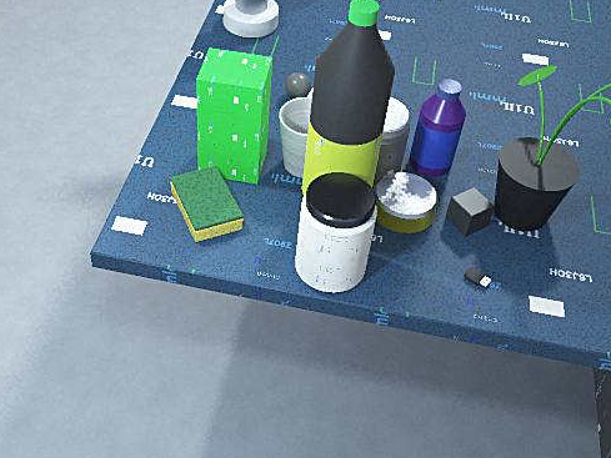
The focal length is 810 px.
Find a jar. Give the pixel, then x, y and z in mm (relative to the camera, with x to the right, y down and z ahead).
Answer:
[335, 231], at (33, 3, 891)

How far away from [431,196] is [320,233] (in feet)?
0.702

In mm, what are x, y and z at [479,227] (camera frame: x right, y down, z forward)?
(223, -2, 1056)

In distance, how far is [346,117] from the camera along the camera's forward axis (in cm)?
89.1

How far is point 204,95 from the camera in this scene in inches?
38.91

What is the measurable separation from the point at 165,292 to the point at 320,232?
1051mm

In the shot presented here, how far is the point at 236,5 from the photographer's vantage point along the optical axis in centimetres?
130.6

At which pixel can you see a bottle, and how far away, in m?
(437, 131), 1.066 m

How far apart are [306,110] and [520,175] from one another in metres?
0.292

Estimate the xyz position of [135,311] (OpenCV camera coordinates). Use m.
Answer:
(-0.387, 0.188, 1.836)

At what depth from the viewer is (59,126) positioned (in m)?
2.240

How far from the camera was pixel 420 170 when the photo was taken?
1123 millimetres

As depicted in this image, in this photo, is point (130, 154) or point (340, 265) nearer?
point (340, 265)

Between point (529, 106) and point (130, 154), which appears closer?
point (529, 106)

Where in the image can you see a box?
(234, 114)

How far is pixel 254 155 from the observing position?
1049 mm

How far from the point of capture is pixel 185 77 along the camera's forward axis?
123.2 centimetres

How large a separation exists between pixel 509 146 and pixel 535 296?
193mm

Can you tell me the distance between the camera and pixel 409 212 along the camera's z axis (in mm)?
1024

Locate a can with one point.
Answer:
(405,202)
